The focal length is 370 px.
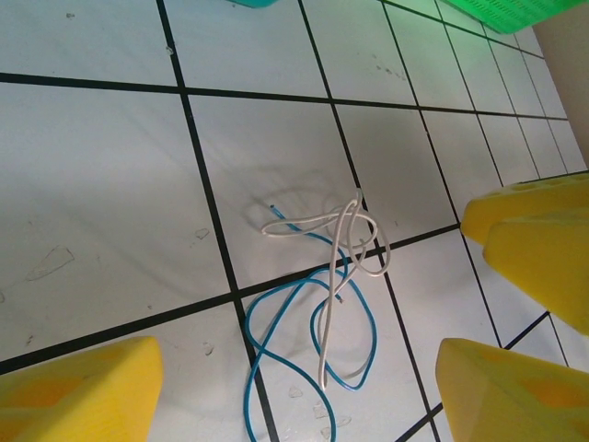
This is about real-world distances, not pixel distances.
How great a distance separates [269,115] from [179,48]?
0.06 metres

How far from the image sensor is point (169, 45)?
0.17m

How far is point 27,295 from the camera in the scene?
0.12 meters

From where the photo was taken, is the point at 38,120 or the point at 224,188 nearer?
the point at 38,120

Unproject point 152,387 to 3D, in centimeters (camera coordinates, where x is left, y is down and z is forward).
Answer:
(3.5, 4.1, 8.9)

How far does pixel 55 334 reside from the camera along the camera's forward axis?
0.12 m

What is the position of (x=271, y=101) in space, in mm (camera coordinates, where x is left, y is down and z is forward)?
(12, -68, 204)

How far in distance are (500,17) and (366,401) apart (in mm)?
440

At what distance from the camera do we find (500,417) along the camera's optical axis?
0.222 ft

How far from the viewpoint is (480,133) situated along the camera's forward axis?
349mm

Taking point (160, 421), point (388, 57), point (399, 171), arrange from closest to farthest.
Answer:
1. point (160, 421)
2. point (399, 171)
3. point (388, 57)

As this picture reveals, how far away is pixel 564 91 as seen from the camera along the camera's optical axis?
57.9cm

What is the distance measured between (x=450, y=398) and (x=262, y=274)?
10.1cm

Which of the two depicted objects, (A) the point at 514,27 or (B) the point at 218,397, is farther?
(A) the point at 514,27

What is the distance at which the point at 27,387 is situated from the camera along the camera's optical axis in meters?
0.07

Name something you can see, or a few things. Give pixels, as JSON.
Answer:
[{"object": "cables", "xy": [324, 296]}]

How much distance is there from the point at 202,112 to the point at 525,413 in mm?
166

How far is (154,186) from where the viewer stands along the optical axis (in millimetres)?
153
